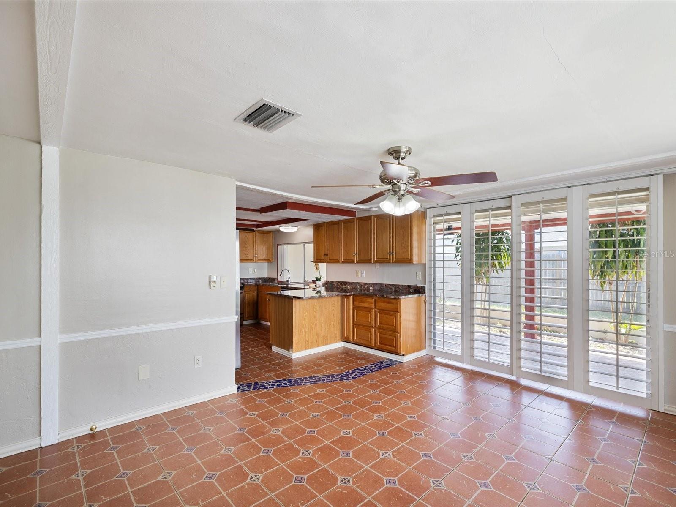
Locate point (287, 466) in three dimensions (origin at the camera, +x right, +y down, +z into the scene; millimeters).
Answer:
(-354, 1493, 2291)

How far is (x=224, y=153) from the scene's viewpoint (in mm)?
2803

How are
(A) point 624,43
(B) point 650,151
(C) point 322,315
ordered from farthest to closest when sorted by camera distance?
(C) point 322,315
(B) point 650,151
(A) point 624,43

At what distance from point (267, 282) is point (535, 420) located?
6300 millimetres

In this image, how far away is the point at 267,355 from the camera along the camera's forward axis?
5000 mm

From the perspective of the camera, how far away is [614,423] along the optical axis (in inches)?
115

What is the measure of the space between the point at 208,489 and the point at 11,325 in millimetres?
1897

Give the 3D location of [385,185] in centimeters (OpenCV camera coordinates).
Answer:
(42, -59, 284)

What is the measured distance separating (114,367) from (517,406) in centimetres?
382

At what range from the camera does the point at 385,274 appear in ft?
18.5

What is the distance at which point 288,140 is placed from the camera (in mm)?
2490

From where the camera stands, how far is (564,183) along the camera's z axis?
3600 mm

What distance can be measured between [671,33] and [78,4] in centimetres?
235

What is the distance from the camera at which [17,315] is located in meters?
2.44

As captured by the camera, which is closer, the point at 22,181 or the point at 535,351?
the point at 22,181

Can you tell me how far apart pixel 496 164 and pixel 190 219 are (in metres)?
3.05

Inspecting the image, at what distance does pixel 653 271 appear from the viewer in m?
3.13

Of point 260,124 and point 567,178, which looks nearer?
point 260,124

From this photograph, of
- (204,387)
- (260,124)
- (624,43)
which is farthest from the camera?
(204,387)

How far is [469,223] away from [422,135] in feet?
7.92

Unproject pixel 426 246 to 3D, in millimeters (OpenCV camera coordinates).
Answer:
(1354, -100, 4992)

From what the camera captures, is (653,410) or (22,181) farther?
(653,410)

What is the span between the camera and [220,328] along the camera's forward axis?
11.6 ft
